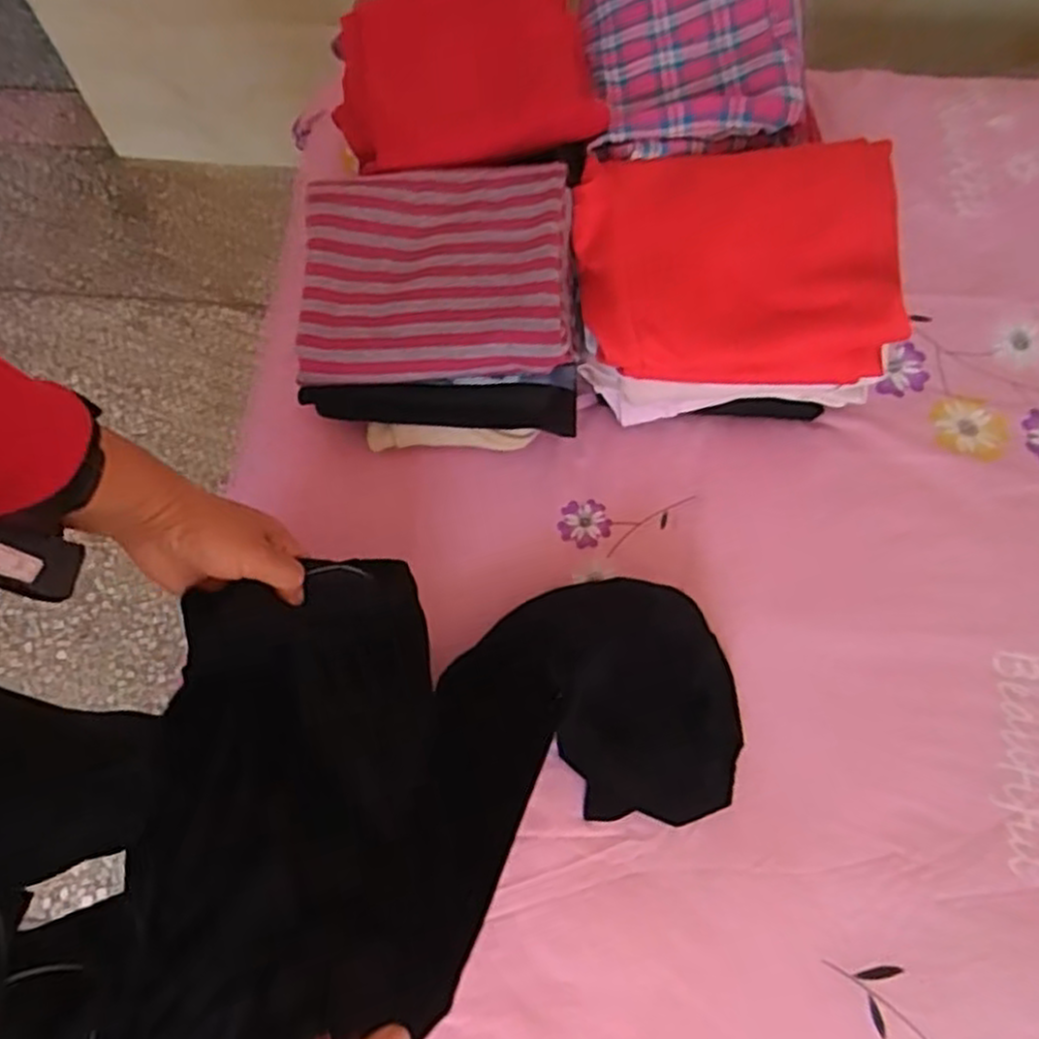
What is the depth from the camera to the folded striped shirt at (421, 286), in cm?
61.6
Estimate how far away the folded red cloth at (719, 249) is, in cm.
63.0
